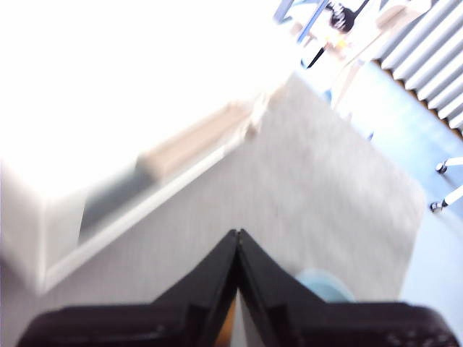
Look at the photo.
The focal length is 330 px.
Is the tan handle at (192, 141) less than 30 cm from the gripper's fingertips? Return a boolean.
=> True
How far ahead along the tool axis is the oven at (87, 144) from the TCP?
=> 12.5 cm or so.
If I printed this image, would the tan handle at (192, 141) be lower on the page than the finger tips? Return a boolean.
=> False.
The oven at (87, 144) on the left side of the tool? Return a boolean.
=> True
